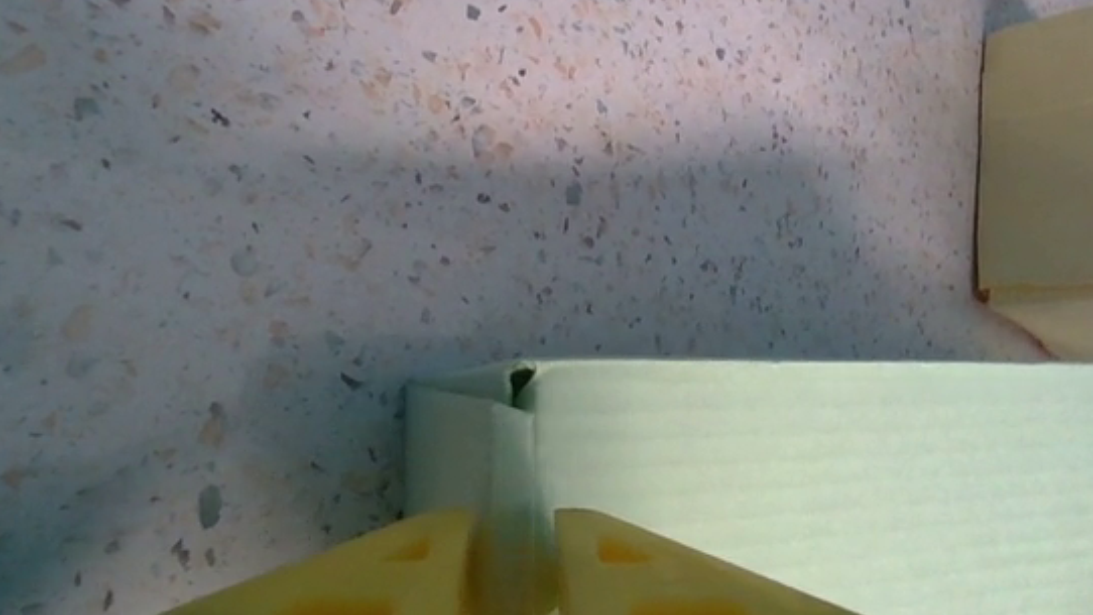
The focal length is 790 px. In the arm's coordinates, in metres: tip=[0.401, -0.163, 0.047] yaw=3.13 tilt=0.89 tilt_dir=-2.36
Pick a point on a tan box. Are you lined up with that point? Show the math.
Tan box: at (1063, 77)
Where the gripper would land, going straight down: (512, 551)
Gap right in the picture ~ 0.253 m
Gap up in the picture ~ 0.119 m
Picture right, in the arm's axes = (cos(yaw), sin(yaw)) = (cos(3.13), sin(3.13)) = (-1.000, 0.012)
Picture up, in the arm's axes = (-sin(yaw), cos(yaw)) = (-0.012, -1.000)
Move = gap right * picture right + gap up * picture up = 0.253 * (-1.000, 0.012) + 0.119 * (-0.012, -1.000) = (-0.254, -0.116) m
Target = tip + move = (0.401, -0.163) + (-0.254, -0.116) = (0.147, -0.279) m
Distance to move = sqrt((-0.254)**2 + (-0.116)**2) = 0.279 m
Lined up (within 0.02 m)? 0.279 >= 0.02, so no
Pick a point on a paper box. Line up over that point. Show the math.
Paper box: at (960, 505)
Where the gripper would land, going straight down: (512, 551)
Gap right in the picture ~ 0.078 m
Gap up in the picture ~ -0.001 m
Picture right, in the arm's axes = (cos(yaw), sin(yaw)) = (cos(3.13), sin(3.13)) = (-1.000, 0.012)
Picture up, in the arm's axes = (-sin(yaw), cos(yaw)) = (-0.012, -1.000)
Move = gap right * picture right + gap up * picture up = 0.078 * (-1.000, 0.012) + (-0.001) * (-0.012, -1.000) = (-0.078, 0.002) m
Target = tip + move = (0.401, -0.163) + (-0.078, 0.002) = (0.323, -0.161) m
Distance to move = sqrt((-0.078)**2 + 0.002**2) = 0.078 m
Lined up to begin with (within 0.02 m)? 0.078 >= 0.02, so no
